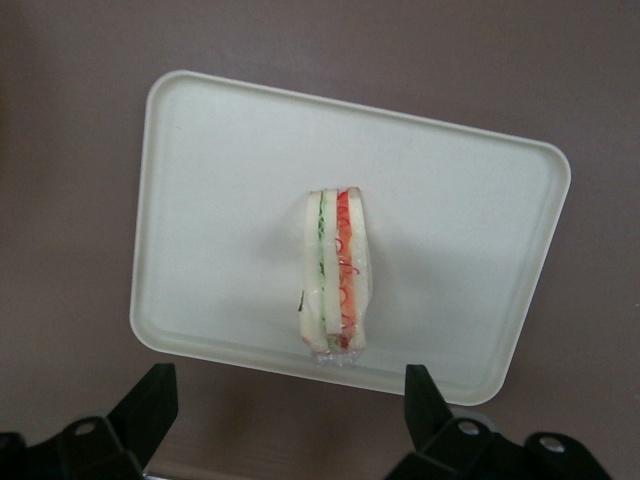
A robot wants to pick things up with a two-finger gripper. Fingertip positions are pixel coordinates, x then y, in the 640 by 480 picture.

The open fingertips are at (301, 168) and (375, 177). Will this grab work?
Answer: No

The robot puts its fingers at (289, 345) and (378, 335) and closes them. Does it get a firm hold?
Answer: Yes

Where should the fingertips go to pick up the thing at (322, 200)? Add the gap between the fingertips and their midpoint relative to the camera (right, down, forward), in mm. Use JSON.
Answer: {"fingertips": [[290, 316], [373, 321]], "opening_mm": 66, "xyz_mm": [8, 59, 309]}

